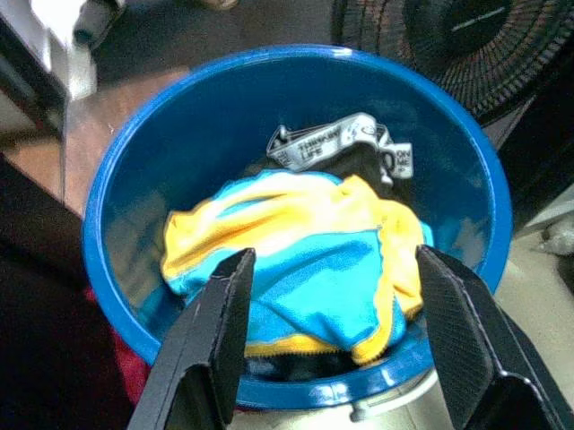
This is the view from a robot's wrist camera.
Query: In this picture, how far from the camera is pixel [334, 167]?
A. 26.4 centimetres
B. 53.8 centimetres
C. 18.5 centimetres
D. 37.7 centimetres
Result: D.
Query: Nearer to camera: pixel [541, 202], or pixel [135, 178]?
A. pixel [135, 178]
B. pixel [541, 202]
Result: A.
Query: Please give distance of pixel [541, 202] from pixel [282, 141].
A. 55.2 centimetres
B. 194.5 centimetres
C. 103.6 centimetres
Result: A.
Query: Estimate the real-world distance between pixel [449, 210] and pixel [334, 167].
A. 11.7 centimetres
B. 6.1 centimetres
Result: A.
Query: depth of pixel [143, 248]
A. 32.4 centimetres
B. 65.8 centimetres
Result: A.
